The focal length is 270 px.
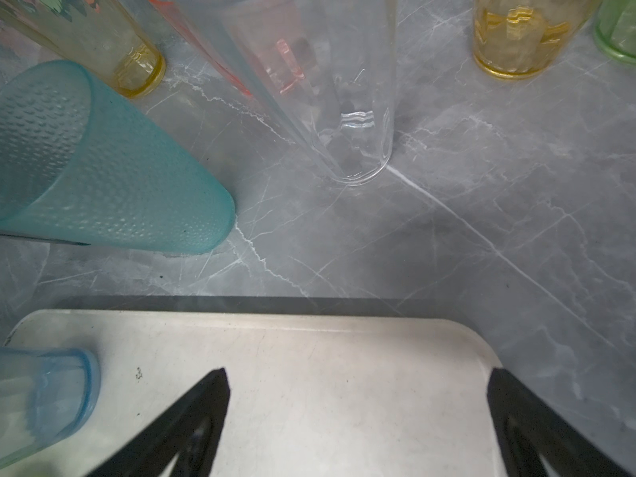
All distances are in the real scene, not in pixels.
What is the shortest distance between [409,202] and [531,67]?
12.6 cm

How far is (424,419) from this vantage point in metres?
0.151

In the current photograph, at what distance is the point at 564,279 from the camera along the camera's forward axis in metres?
0.143

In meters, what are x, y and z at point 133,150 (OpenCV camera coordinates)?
(-0.088, -0.041, 0.144)

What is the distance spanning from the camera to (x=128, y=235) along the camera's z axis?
16.9cm

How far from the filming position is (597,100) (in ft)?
0.515

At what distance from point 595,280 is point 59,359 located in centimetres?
35.6

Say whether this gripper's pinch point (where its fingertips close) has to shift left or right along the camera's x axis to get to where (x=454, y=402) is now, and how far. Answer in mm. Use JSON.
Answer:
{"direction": "right", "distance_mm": 66}

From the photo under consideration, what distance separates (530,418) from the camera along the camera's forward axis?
0.066 metres

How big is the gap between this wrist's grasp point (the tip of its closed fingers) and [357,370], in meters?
0.082

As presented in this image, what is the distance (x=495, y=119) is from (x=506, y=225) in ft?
0.251

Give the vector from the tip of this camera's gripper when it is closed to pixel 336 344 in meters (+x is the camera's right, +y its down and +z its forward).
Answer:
(0.001, 0.017, 0.083)

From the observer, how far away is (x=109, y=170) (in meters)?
0.136

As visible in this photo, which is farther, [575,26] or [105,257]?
[105,257]

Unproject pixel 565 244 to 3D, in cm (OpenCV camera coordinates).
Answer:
(15.4, 0.4, 14.7)

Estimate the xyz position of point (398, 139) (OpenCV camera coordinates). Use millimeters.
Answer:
(64, -73, 201)

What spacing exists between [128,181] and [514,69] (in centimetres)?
25.3

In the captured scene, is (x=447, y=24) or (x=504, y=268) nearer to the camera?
(x=504, y=268)

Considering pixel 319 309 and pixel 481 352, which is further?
pixel 319 309

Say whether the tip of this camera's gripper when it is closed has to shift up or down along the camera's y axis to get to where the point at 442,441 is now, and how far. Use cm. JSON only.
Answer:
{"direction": "down", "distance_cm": 6.0}

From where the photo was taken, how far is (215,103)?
277 millimetres

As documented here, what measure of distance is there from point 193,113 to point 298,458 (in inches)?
11.40

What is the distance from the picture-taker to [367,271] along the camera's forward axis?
0.610 feet

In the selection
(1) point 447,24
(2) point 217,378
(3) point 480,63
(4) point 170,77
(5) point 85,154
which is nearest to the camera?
(2) point 217,378

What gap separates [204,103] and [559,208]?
315 millimetres

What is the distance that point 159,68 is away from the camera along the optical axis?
30.8 centimetres

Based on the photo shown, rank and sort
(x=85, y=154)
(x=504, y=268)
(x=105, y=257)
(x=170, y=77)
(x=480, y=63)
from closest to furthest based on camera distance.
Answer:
(x=85, y=154)
(x=504, y=268)
(x=480, y=63)
(x=105, y=257)
(x=170, y=77)
